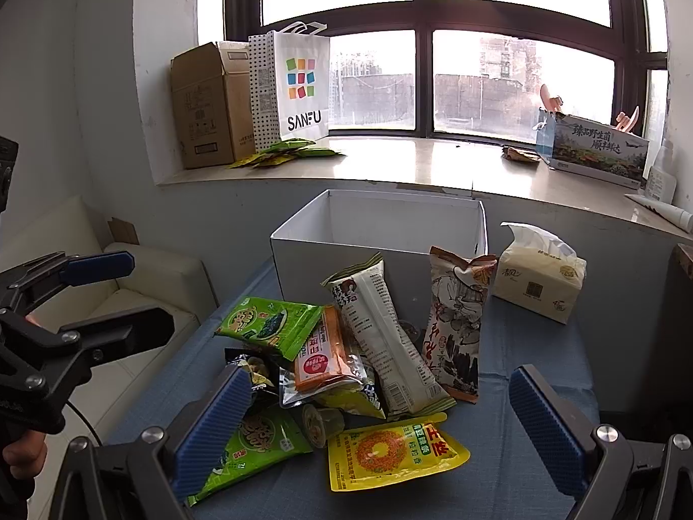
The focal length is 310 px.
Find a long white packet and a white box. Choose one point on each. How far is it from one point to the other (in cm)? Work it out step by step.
Long white packet: at (361, 296), depth ≈ 33.2 cm
White box: at (341, 227), depth ≈ 60.8 cm
Offset across the image ≈ 13.1 cm
Depth offset = 60.8 − 33.2 = 27.6 cm
Straight-line distance = √(offset across the image² + depth offset²) = √(13.1² + 27.6²) = 30.6 cm
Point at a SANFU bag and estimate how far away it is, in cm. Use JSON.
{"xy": [288, 59], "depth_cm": 75.2}
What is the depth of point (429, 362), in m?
0.333
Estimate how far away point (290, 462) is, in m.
0.271
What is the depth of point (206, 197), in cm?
72.7
